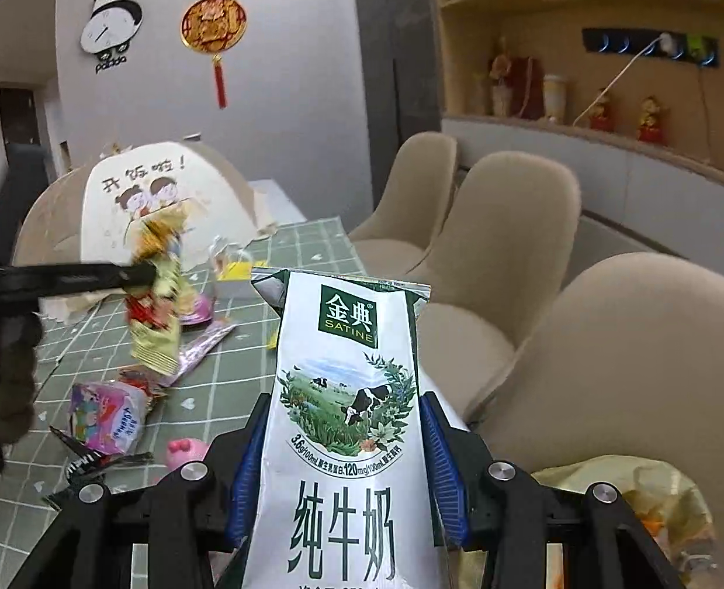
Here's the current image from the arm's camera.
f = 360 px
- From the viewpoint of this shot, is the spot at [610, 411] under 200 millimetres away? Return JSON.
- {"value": false}
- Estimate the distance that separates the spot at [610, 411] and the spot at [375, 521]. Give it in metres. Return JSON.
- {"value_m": 0.31}
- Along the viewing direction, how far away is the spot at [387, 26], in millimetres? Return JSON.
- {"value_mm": 1435}
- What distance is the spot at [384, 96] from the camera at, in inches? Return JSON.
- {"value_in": 67}
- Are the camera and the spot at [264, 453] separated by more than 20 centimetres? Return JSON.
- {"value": false}
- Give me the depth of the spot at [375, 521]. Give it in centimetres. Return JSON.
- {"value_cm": 8}
